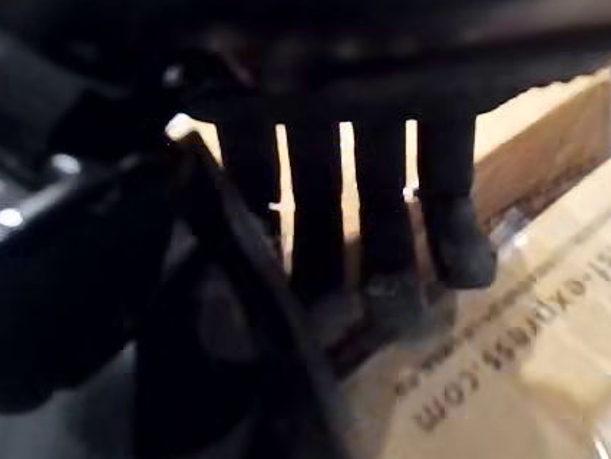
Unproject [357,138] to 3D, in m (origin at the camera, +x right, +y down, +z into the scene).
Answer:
(0.013, -0.022, 0.106)

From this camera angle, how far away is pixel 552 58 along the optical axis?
0.059m

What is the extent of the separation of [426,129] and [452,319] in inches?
2.31

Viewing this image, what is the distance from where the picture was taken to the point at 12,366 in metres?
0.064

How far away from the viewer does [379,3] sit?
5.1cm

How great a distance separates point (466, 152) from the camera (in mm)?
104

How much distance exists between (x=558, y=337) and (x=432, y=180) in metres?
0.060

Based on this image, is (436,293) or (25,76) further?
(436,293)

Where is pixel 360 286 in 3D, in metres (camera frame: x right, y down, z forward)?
(0.014, 0.015, 0.110)

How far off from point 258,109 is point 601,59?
0.166 ft

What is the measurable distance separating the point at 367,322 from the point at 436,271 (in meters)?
0.026

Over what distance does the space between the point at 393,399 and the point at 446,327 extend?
2.6 centimetres

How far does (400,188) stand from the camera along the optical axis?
111 mm

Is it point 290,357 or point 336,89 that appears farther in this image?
point 290,357

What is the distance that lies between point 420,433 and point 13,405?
9.4 centimetres

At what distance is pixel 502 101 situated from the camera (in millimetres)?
70

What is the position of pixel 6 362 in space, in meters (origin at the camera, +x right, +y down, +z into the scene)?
(-0.043, 0.019, 0.064)

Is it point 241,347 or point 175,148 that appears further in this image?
point 241,347

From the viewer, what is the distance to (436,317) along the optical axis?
0.424 ft

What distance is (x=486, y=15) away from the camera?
0.174ft

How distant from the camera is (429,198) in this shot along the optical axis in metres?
0.111
